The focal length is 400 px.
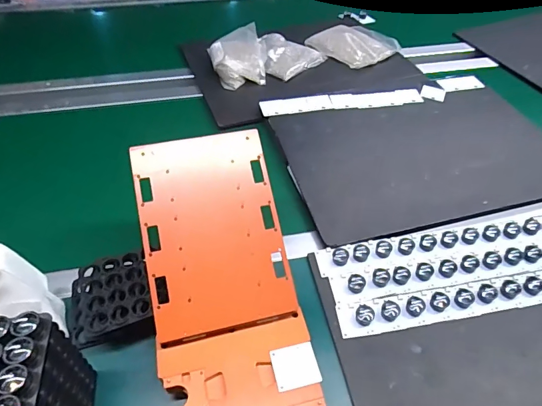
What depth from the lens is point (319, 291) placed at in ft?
1.743

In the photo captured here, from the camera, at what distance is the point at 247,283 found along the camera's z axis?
0.469 meters

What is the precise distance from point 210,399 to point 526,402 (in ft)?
1.121

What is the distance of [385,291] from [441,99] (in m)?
0.470

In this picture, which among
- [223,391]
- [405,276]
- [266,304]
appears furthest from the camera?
[405,276]

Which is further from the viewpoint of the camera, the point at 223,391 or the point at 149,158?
the point at 149,158

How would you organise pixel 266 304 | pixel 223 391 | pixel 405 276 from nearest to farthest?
1. pixel 223 391
2. pixel 266 304
3. pixel 405 276

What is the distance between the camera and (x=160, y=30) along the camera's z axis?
121.1 centimetres

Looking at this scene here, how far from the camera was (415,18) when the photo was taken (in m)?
1.092

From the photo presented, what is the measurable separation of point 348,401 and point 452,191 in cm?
37.1

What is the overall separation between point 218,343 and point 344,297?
0.172 metres

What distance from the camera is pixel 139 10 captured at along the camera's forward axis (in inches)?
46.54

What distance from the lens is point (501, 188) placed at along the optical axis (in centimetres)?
64.0

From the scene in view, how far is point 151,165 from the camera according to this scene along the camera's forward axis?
19.29 inches

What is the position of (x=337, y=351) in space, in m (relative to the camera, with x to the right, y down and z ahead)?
(0.079, 0.178, 0.478)

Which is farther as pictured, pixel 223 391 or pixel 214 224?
pixel 214 224

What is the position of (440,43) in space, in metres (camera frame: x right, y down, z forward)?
(0.432, -0.407, 1.014)

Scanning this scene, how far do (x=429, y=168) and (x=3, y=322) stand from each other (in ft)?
2.035

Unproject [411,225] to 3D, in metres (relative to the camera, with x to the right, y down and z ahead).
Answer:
(0.209, 0.034, 0.592)

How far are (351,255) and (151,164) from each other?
0.292 meters

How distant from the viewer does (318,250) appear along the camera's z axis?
0.568 metres

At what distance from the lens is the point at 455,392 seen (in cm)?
43.8

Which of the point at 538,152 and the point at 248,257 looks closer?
the point at 248,257
